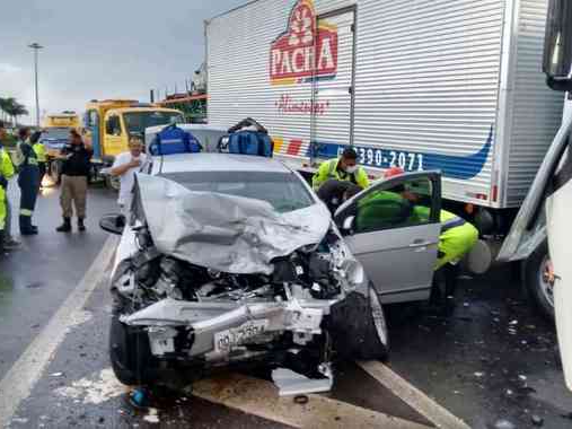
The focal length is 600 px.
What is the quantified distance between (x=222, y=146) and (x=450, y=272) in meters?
4.62

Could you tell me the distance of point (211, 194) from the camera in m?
4.32

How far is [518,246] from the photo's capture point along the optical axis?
14.5 ft

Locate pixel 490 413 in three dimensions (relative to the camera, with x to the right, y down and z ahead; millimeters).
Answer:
(1350, 1317, 3890)

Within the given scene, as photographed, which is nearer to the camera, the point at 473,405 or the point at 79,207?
the point at 473,405

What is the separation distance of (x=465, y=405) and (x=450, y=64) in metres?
4.09

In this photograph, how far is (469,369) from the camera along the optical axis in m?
4.60

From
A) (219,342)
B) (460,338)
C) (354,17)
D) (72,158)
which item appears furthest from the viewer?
(72,158)

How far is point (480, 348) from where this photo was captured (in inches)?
198

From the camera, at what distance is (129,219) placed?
494 centimetres

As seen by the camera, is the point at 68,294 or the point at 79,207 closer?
the point at 68,294

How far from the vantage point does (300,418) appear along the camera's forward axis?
385 centimetres

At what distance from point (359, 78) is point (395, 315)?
3802 mm

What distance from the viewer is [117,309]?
3.89 m

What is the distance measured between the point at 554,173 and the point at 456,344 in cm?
232

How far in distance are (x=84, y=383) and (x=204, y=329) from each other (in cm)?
135

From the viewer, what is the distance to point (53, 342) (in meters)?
5.10

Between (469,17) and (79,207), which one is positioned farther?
(79,207)

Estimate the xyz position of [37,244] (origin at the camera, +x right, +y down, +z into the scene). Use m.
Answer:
(-3.70, 0.45, 9.19)

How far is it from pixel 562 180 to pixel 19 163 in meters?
9.12

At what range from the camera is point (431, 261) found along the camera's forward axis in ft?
17.6

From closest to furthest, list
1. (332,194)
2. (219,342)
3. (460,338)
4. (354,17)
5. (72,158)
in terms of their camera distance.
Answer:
(219,342)
(460,338)
(332,194)
(354,17)
(72,158)

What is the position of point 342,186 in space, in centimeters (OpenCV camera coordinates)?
(60, -29, 636)
